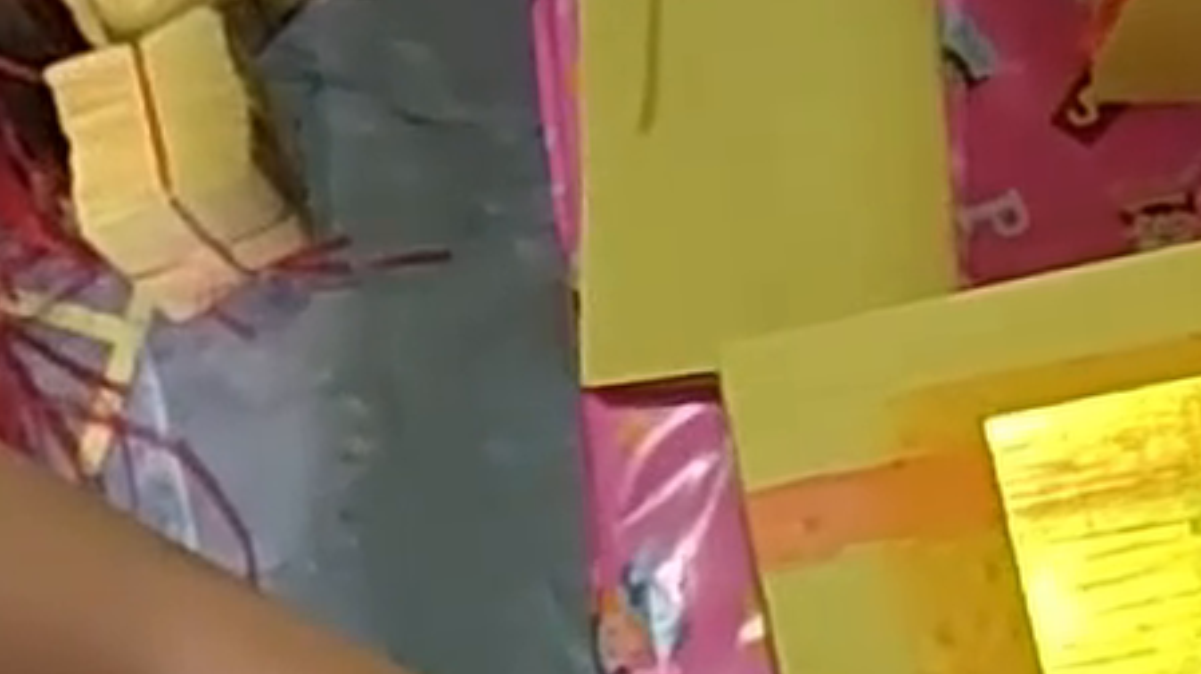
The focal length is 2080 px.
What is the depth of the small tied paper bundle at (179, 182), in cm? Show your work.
Opposite edges: (122, 42), (220, 306)
Actual size ≈ 19.7 cm
Apparent size = √((220 − 122)² + (306 − 42)²) = 282 px
Distance from the camera = focal length × actual size ÷ apparent size = 2080 × 19.7 ÷ 282 = 145.3 cm
